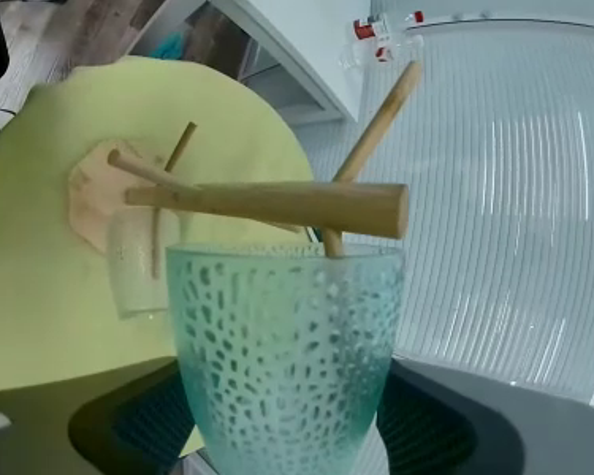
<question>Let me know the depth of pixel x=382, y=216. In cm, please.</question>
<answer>8.2 cm</answer>
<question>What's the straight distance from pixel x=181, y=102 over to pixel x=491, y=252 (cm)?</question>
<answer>73.0 cm</answer>
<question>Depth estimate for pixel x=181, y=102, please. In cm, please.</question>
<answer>31.1 cm</answer>
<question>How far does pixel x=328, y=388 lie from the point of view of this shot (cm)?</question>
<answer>5.7 cm</answer>
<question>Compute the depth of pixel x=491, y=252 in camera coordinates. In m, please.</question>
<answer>0.501 m</answer>
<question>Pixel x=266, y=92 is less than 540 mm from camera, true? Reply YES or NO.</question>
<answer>NO</answer>
